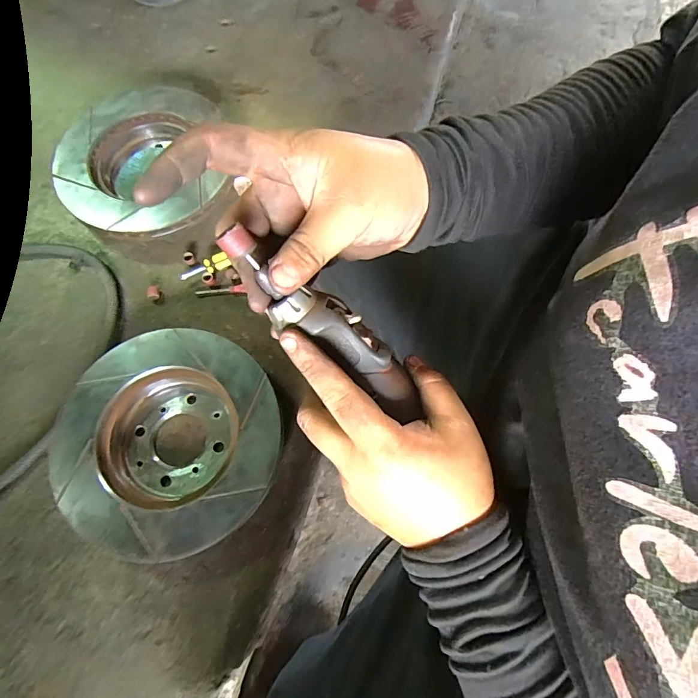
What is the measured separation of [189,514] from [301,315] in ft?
1.134

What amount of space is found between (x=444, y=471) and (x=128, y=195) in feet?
2.071

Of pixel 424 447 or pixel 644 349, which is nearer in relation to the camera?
pixel 644 349

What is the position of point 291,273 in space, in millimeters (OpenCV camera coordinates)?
(-28, -37, 205)

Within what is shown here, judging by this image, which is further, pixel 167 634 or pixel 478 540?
pixel 167 634

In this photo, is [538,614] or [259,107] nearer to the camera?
[538,614]

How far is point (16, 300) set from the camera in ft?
1.961

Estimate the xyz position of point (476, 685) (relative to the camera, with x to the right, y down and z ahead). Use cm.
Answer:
(6.4, 16.9, 21.2)

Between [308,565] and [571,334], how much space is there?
0.623 metres

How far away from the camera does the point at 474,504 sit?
21.7 centimetres

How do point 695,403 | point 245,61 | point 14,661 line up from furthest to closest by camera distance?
point 245,61 → point 14,661 → point 695,403

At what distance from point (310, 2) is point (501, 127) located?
0.762 m

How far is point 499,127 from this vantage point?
0.765ft

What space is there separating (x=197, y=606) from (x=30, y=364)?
0.380m

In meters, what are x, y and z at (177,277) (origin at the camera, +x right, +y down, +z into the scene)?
(-0.239, -0.099, 0.586)

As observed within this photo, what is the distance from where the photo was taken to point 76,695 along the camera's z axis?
17.35 inches

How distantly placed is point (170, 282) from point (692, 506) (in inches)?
23.35

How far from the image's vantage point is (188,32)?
74.9cm

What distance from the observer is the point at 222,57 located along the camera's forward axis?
73.5 cm

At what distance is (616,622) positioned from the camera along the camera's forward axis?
0.486 ft

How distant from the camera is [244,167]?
0.199 meters

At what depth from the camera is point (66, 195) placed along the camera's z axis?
1.930ft

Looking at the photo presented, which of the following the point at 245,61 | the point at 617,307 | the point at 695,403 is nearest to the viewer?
the point at 695,403
